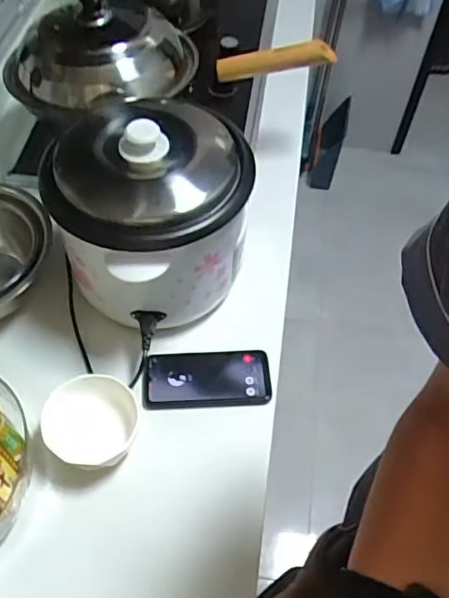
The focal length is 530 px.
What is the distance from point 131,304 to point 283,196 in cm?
54.2

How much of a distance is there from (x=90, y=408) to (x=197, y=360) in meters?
0.166

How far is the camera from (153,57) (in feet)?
2.784

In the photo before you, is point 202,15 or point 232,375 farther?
point 202,15

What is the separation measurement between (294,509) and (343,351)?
1.724ft

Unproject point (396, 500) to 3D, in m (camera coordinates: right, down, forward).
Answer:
(0.117, 0.138, 0.359)

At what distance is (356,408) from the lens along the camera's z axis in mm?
1652

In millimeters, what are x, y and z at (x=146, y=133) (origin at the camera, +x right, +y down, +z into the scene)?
(-90, -186, 617)

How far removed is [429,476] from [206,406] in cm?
35.5

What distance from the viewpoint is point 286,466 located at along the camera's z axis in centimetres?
155.9

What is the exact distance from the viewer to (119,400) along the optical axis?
630 millimetres

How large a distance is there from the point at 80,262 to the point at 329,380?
1.178m

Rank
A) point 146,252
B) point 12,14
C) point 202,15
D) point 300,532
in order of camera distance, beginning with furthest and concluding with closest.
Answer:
1. point 300,532
2. point 202,15
3. point 12,14
4. point 146,252

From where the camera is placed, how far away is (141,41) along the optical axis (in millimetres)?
839

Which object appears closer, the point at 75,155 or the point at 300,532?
the point at 75,155

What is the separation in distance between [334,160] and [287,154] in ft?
4.058

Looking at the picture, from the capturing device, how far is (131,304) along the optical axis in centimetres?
68.2

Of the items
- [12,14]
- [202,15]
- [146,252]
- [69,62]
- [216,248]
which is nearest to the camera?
[146,252]

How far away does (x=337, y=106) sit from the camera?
7.053 ft

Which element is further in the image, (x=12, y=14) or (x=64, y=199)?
(x=12, y=14)

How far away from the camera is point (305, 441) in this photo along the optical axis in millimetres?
1597

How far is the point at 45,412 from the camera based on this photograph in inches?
23.40

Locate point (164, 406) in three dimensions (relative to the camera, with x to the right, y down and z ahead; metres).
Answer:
(-0.079, 0.141, 0.674)
